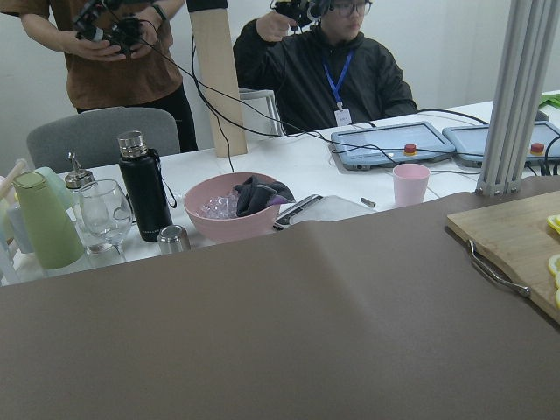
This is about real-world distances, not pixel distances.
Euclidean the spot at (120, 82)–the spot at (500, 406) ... 54 in
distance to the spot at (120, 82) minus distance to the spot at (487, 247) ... 31 in
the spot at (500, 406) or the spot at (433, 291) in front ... the spot at (500, 406)
